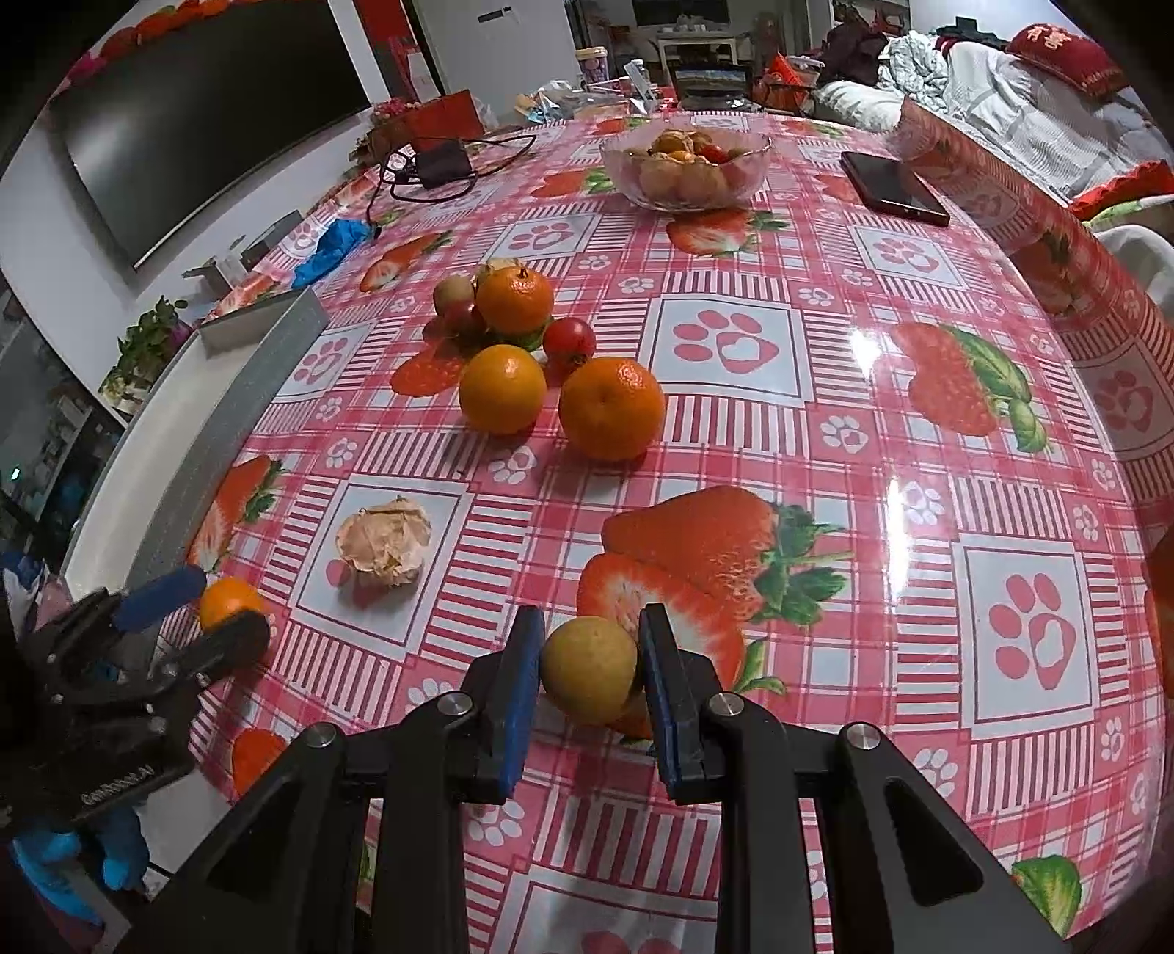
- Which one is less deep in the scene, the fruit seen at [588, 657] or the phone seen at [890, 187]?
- the fruit
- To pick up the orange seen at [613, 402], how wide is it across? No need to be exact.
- 35 mm
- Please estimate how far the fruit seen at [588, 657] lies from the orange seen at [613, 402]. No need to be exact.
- 80 mm
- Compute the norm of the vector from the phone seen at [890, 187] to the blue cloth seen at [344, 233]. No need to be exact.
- 516 mm
